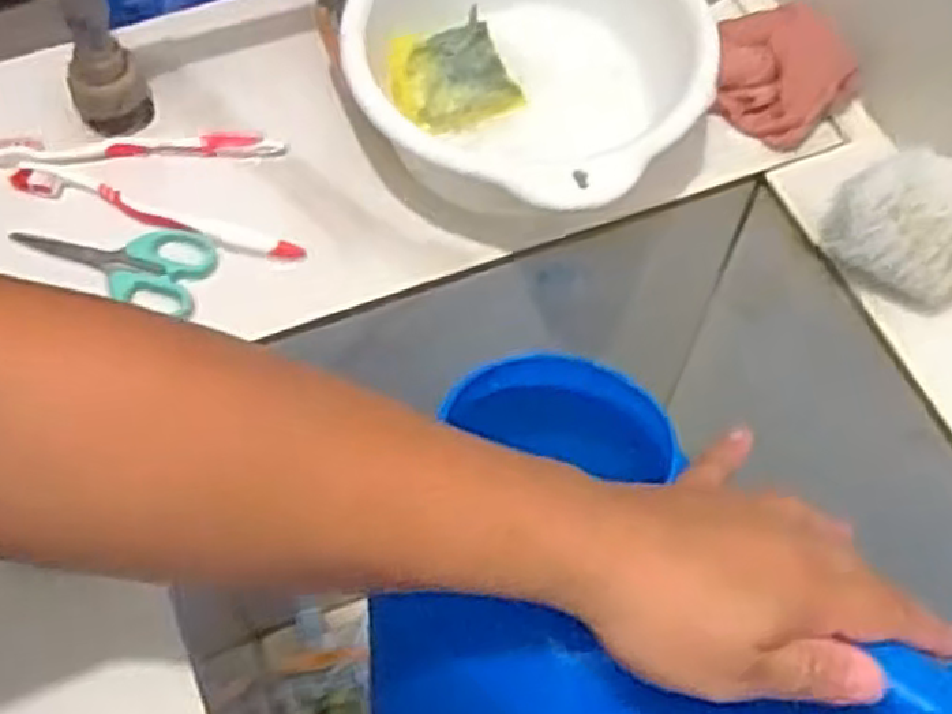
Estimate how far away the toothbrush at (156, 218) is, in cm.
62.1
